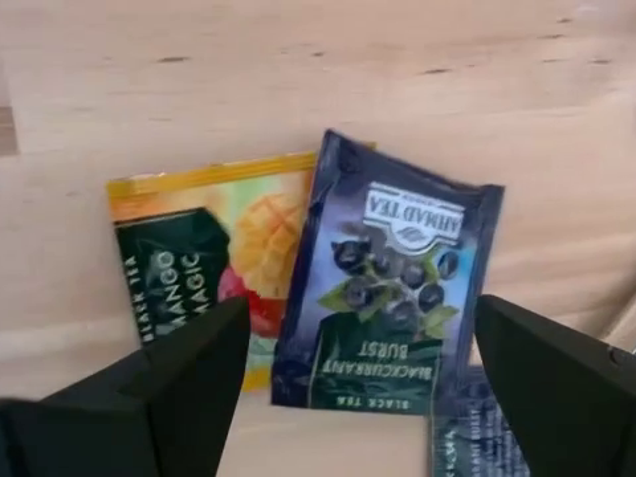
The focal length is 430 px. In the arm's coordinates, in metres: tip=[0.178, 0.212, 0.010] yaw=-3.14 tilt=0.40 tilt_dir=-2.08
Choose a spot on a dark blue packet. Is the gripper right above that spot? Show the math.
Dark blue packet: at (382, 286)
Going straight down, the gripper lands at: (350, 307)
Gap right in the image ≈ 0.010 m
Gap up in the image ≈ 0.006 m
Image right, in the arm's axes = (cos(yaw), sin(yaw)) = (cos(-3.14), sin(-3.14)) = (-1.000, -0.002)
Image up, in the arm's axes = (-sin(yaw), cos(yaw)) = (0.002, -1.000)
Move = gap right · image right + gap up · image up = 0.010 · (-1.000, -0.002) + 0.006 · (0.002, -1.000) = (-0.010, -0.006) m
Target = tip + move = (0.178, 0.212) + (-0.010, -0.006) = (0.168, 0.206) m
Distance to move = √((-0.010)² + (-0.006)²) = 0.012 m
Lined up (within 0.02 m)? 0.012 < 0.02, so yes
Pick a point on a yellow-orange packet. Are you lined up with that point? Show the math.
Yellow-orange packet: at (184, 278)
Going straight down, the gripper lands at: (350, 307)
Gap right in the image ≈ -0.047 m
Gap up in the image ≈ 0.009 m
Image right, in the arm's axes = (cos(yaw), sin(yaw)) = (cos(-3.14), sin(-3.14)) = (-1.000, -0.002)
Image up, in the arm's axes = (-sin(yaw), cos(yaw)) = (0.002, -1.000)
Move = gap right · image right + gap up · image up = -0.047 · (-1.000, -0.002) + 0.009 · (0.002, -1.000) = (0.047, -0.009) m
Target = tip + move = (0.178, 0.212) + (0.047, -0.009) = (0.225, 0.203) m
Distance to move = √(0.047² + (-0.009)²) = 0.048 m
Lined up (within 0.02 m)? 0.048 ≥ 0.02, so no
